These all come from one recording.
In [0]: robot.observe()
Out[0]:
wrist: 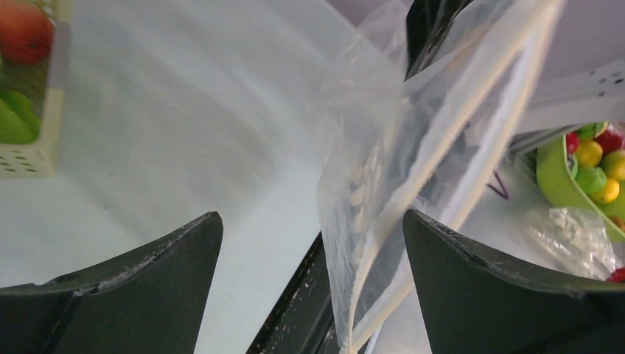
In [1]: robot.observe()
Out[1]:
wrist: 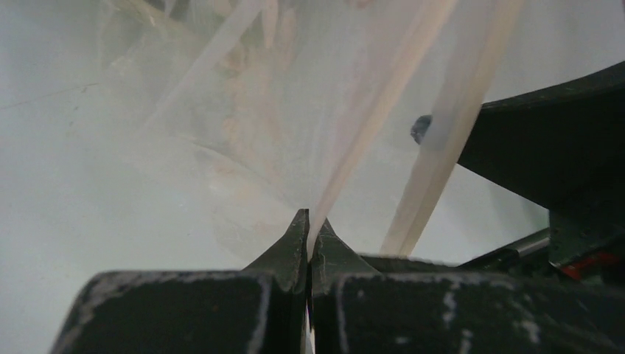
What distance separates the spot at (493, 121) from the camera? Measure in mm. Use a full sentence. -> Looking through the camera, the spot at (493, 121) is about 143 mm away.
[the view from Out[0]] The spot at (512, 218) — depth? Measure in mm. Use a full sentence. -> In camera coordinates, the spot at (512, 218) has a depth of 667 mm.
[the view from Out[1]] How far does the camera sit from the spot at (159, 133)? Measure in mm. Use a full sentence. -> Looking through the camera, the spot at (159, 133) is about 321 mm away.
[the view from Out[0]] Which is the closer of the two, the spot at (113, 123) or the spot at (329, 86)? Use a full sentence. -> Looking at the spot at (113, 123) and the spot at (329, 86), the camera sits closer to the spot at (113, 123).
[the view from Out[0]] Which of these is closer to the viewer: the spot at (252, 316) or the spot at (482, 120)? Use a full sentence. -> Out of the spot at (252, 316) and the spot at (482, 120), closest to the camera is the spot at (482, 120).
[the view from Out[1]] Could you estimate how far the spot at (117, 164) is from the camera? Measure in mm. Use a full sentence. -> The depth at the spot at (117, 164) is 311 mm.
